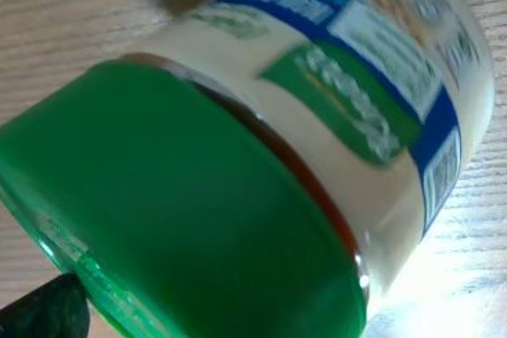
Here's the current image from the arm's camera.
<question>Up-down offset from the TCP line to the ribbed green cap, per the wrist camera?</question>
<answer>Approximately 3.6 cm up.</answer>
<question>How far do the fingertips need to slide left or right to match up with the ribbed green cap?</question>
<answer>About 1.9 cm left, I think.</answer>
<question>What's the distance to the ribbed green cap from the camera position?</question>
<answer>It's about 6.3 cm away.</answer>
